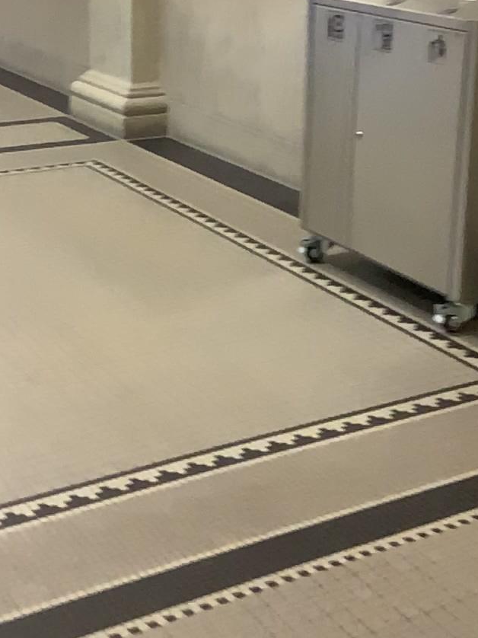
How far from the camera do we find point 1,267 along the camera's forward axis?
440 cm

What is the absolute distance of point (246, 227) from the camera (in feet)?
16.3

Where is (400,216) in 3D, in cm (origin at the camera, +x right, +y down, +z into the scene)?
(56, -35, 419)

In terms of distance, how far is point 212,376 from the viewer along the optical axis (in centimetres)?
358

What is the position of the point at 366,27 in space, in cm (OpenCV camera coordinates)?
(44, -100, 410)

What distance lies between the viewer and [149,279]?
432 centimetres

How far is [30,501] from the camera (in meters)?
2.90

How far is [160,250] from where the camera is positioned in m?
4.62

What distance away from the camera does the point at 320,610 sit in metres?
2.53

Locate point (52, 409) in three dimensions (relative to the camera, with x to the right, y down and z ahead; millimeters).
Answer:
(-507, 245, 3340)

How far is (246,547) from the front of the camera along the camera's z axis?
274cm

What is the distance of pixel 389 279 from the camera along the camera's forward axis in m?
4.41
